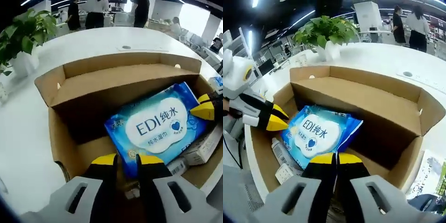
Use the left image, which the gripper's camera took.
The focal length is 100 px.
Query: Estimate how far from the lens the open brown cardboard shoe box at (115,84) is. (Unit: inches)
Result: 4.7 inches
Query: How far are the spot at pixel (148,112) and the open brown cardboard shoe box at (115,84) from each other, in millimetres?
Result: 64 millimetres
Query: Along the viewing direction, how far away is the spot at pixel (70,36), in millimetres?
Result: 543 millimetres
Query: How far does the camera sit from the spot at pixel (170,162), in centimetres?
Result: 12.0 centimetres
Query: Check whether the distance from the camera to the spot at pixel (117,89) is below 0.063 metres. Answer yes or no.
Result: no
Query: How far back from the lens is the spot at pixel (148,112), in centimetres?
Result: 13.7 centimetres
